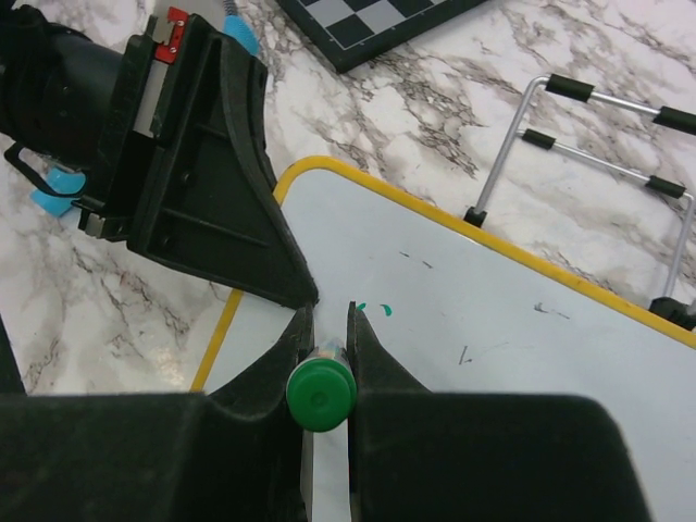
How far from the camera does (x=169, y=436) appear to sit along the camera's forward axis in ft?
0.130

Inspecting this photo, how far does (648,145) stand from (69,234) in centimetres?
50.0

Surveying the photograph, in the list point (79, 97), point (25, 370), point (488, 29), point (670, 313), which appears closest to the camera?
point (79, 97)

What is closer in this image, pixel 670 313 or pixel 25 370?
pixel 670 313

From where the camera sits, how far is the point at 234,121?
178 millimetres

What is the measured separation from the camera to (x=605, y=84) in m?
0.398

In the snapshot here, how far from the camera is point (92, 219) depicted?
0.546 ft

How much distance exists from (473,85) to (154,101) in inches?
12.65

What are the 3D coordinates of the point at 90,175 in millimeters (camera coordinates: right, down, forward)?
(-104, -35, 169)

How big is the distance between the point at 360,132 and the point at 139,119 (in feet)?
0.791

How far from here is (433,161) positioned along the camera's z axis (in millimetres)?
368

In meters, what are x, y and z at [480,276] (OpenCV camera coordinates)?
(0.058, 0.006, 0.193)

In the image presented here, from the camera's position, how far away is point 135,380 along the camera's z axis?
0.301 meters

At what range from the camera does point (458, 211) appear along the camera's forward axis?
13.69 inches

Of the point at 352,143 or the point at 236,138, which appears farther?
the point at 352,143

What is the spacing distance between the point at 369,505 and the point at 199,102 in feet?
0.572

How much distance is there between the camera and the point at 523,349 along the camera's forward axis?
0.190m

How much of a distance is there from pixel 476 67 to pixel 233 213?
0.324m

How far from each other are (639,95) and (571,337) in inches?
12.90

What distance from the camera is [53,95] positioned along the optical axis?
0.176 m

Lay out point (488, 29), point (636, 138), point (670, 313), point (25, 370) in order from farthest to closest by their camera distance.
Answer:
point (488, 29) → point (636, 138) → point (25, 370) → point (670, 313)

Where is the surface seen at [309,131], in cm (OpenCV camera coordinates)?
(-3.7, -11.9, 38.4)

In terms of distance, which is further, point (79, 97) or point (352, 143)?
point (352, 143)
